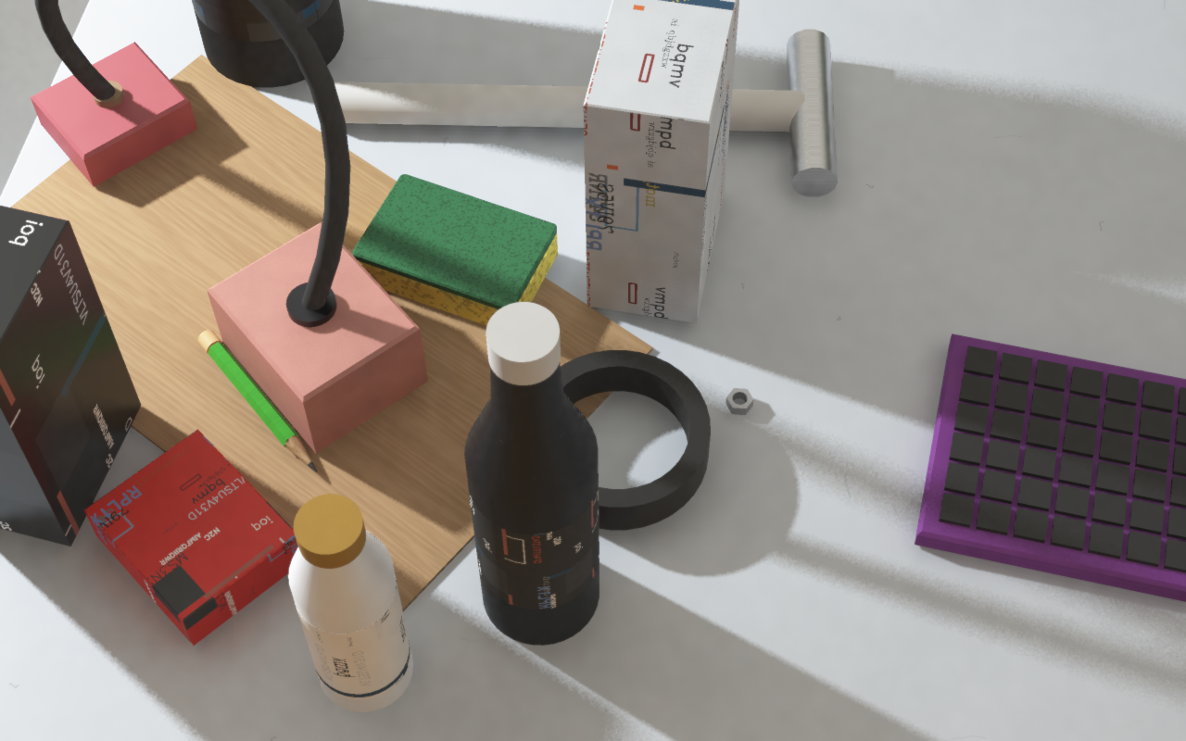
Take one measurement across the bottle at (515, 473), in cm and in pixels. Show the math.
True size ≈ 5.8 cm
Opposite edges: (467, 476), (597, 470)
Size in pixels = √((597 − 467)² + (476 − 470)²) = 130 px
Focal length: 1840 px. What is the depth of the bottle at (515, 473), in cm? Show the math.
Depth = focal length × true size / size in pixels = 1840 × 5.8 / 130 = 82.1 cm
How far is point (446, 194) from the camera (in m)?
1.051
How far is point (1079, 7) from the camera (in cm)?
116.9
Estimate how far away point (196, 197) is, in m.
1.086
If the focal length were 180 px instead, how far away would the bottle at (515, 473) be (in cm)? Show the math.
Depth = focal length × true size / size in pixels = 180 × 5.8 / 130 = 8.0 cm
